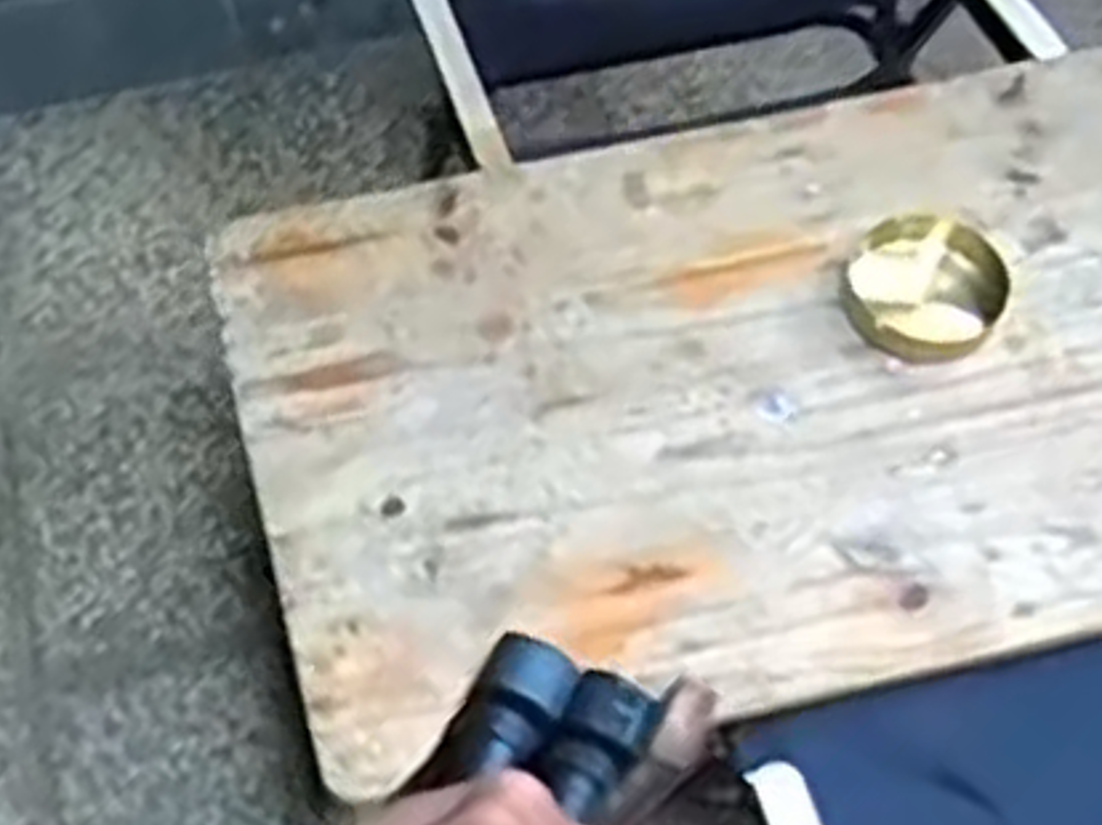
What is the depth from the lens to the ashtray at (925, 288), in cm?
125.7
